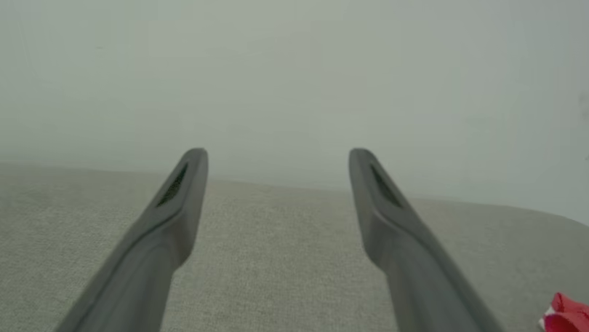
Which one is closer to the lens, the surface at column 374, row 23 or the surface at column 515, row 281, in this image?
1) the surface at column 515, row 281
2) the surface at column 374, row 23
1
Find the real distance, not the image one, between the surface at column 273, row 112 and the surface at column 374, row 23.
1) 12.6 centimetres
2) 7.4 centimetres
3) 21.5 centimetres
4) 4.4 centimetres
3
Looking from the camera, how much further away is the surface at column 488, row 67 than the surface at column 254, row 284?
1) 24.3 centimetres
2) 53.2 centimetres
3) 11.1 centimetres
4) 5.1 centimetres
1
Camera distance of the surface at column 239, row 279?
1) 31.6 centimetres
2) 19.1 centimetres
1
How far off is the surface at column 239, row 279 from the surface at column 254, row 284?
1.4 centimetres.
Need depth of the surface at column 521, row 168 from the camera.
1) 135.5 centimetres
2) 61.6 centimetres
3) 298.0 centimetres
2
